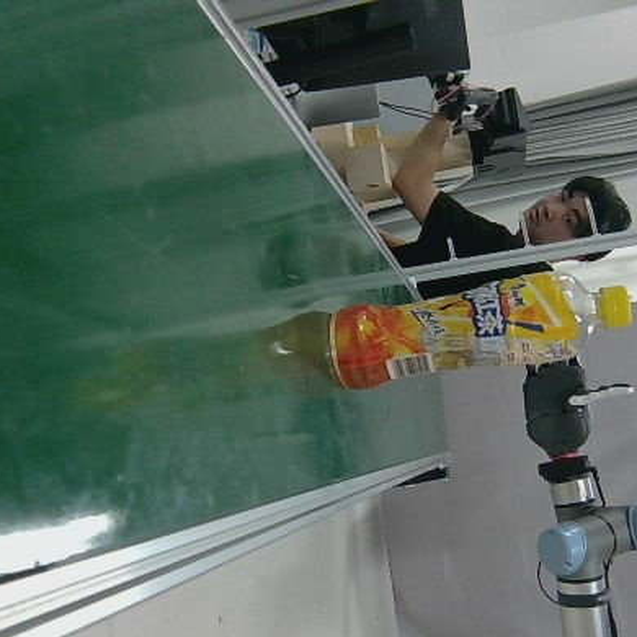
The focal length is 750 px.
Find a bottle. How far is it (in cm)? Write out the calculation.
Position in the image: (530, 319)
Edges: (472, 290), (485, 364)
Apparent span = sqrt((485 - 472)^2 + (364 - 290)^2) = 75 px
Real span: about 5.9 cm
Depth = focal length * real span / apparent span = 750 * 5.9 / 75 = 59.0 cm
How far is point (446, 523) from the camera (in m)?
1.694
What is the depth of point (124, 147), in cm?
27.0
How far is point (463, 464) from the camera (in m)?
1.697
